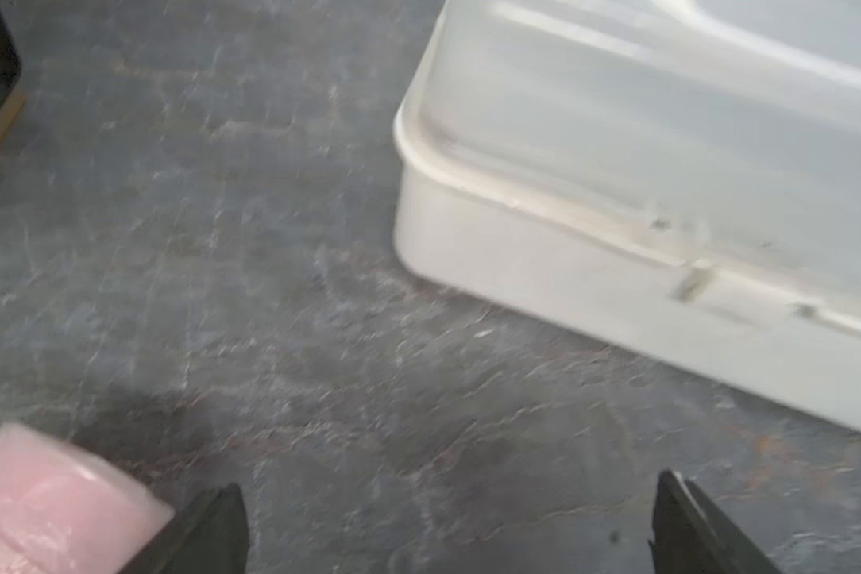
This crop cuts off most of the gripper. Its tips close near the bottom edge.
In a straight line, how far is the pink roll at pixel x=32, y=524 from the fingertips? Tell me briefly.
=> Close to 10.7 centimetres.
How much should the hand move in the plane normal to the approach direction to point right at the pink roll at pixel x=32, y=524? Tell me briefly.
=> Go 10.0 centimetres left and 3.1 centimetres down.
